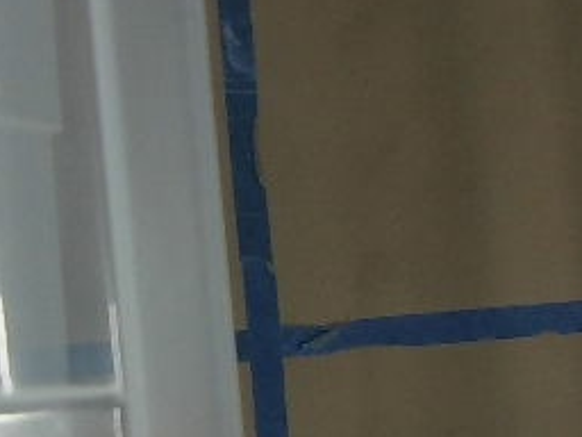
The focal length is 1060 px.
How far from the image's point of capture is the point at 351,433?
1.068ft

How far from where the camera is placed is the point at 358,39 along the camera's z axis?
0.321m

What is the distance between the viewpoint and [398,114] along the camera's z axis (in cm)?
32.1

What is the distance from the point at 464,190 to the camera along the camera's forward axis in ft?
1.053

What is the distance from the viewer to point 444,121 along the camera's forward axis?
1.051 ft

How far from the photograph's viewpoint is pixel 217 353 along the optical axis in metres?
0.188

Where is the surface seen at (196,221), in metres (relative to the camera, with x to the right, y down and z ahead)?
(-0.018, 0.001, 0.210)

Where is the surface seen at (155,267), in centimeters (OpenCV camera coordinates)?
(-2.5, 0.9, 20.0)

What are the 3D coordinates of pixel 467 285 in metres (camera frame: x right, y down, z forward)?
(0.054, 0.021, 0.322)

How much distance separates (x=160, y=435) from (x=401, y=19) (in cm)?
18.2

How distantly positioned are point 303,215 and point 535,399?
9.2 centimetres

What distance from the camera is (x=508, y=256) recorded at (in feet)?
1.053

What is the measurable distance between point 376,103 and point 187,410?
0.536 ft

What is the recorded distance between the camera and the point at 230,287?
0.326 meters

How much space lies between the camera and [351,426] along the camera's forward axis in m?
0.325

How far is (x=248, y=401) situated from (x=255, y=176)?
6.9 centimetres

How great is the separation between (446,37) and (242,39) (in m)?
0.062
